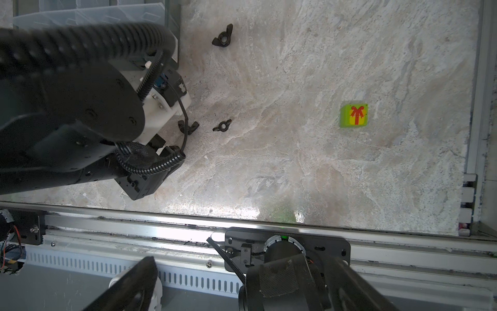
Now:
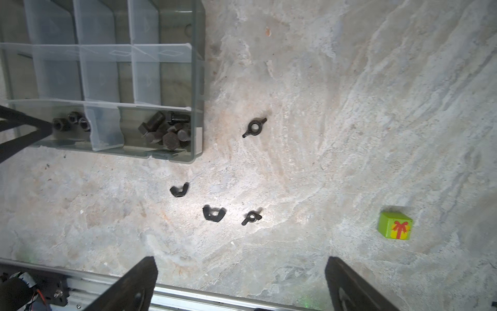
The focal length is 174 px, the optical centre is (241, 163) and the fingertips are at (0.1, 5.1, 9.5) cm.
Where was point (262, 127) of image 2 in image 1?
[231, 39]
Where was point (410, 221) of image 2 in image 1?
[366, 106]
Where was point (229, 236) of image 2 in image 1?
[202, 150]
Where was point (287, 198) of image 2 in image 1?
[255, 104]
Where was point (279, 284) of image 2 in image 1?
[252, 198]
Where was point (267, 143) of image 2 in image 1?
[236, 53]
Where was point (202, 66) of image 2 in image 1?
out of view
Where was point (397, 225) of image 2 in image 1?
[354, 110]
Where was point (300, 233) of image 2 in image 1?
[269, 139]
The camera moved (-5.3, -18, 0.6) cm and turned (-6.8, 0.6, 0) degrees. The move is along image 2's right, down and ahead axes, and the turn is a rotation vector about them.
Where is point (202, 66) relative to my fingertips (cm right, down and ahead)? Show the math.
Same point in image 1: out of view, so can't triangulate
Estimated depth ≈ 24.6 cm
Right of the camera ≈ -5.6 cm
Down from the camera ≈ -12.8 cm
From the fingertips = (right, down, depth) - fingertips = (-5.6, -12.8, 24.6) - (0.1, 5.1, 9.5) = (-5.7, -17.9, 15.1) cm
Between the fingers? no
